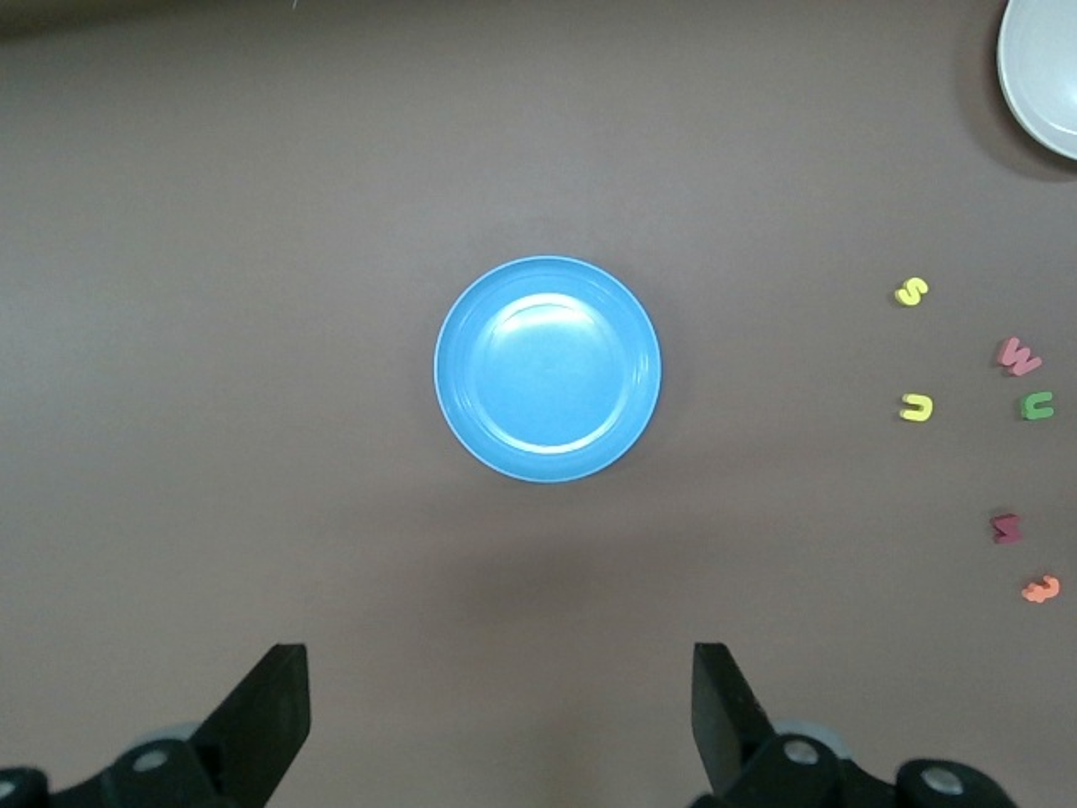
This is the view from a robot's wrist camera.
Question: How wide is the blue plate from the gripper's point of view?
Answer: 20.0 cm

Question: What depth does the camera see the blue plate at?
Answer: 58.5 cm

